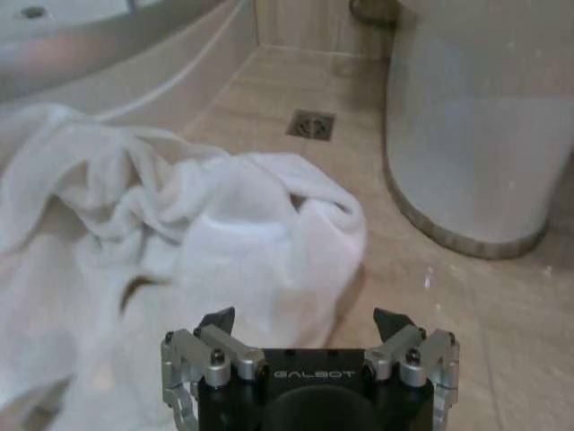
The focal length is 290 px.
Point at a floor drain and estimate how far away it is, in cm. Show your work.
Pixel: (311, 123)
Endpoints: (290, 122), (333, 128)
Size in the image = √((333 - 290)² + (128 - 122)²) = 43 px
Real size ≈ 10.4 cm
Depth = focal length × real size / size in the image = 290 × 10.4 / 43 = 70.1 cm
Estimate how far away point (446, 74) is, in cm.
36.9
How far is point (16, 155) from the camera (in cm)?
39.8
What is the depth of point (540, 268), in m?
0.433
